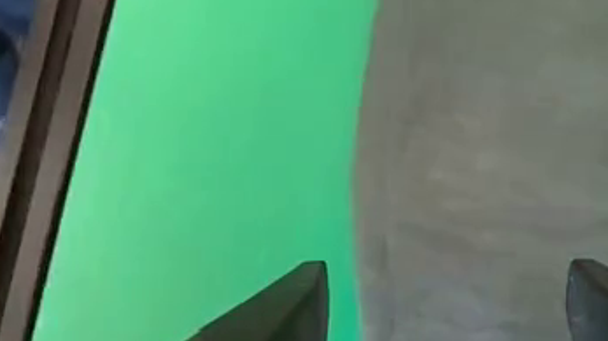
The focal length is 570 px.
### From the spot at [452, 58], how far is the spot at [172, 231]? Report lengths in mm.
About 80 mm

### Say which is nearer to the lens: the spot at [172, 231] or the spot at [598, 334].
The spot at [598, 334]

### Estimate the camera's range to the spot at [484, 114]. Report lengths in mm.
About 132 mm

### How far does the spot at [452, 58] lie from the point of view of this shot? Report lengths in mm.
About 135 mm

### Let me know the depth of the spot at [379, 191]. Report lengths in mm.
About 134 mm

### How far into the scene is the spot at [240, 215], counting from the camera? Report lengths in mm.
About 142 mm

